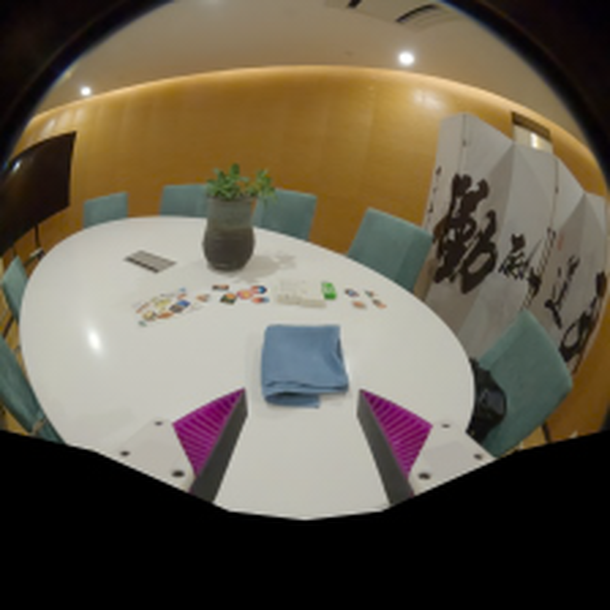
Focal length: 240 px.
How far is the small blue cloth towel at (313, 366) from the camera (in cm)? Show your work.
Real size ≈ 17.5 cm
Endpoints: (262, 366), (344, 366)
Apparent size = 344 - 262 = 82 px
Depth = focal length × real size / apparent size = 240 × 17.5 / 82 = 51.2 cm
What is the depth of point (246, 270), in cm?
90.3
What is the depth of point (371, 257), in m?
1.47
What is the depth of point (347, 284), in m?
0.93
